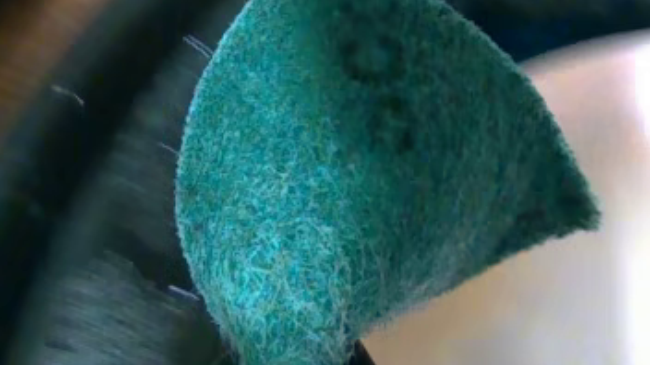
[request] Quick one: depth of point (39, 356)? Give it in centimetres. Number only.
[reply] 11.8
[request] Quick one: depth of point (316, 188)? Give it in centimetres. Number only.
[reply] 8.3
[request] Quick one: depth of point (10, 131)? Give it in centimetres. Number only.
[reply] 12.8
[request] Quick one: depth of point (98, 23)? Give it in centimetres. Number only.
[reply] 13.4
